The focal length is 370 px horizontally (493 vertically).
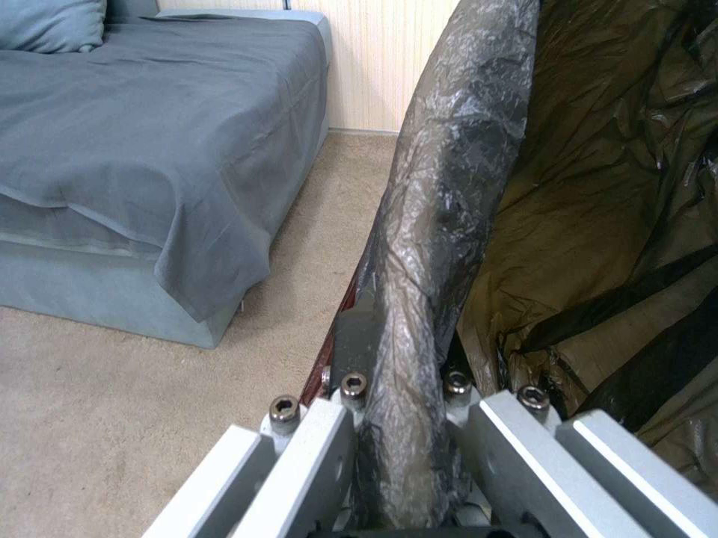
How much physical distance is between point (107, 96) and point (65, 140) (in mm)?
149

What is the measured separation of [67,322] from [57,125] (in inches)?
12.46

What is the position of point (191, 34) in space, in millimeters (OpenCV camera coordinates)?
(-422, -457, 926)

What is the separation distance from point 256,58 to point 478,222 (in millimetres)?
789

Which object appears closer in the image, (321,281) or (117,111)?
(117,111)

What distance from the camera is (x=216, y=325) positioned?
0.687 m

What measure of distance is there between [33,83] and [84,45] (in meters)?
0.195

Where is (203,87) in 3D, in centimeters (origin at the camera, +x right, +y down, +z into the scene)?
(-29.3, -26.6, 69.5)

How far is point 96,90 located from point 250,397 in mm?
539

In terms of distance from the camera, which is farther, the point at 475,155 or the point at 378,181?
the point at 378,181

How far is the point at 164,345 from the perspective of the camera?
0.708m

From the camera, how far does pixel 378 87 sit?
3.749 feet

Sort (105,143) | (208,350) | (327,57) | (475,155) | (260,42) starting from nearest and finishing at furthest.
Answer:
(475,155), (105,143), (208,350), (260,42), (327,57)

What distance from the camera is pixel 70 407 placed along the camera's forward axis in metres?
0.625

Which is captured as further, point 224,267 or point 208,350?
point 208,350

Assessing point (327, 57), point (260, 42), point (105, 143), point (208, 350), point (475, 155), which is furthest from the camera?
point (327, 57)

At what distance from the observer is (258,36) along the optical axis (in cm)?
90.5

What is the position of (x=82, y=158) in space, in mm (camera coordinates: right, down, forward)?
(-398, -125, 525)

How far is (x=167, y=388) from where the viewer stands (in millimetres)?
649

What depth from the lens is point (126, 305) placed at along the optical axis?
26.76 inches

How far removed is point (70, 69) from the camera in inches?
30.85

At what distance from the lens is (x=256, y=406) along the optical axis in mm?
620

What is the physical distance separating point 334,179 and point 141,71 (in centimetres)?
49.7
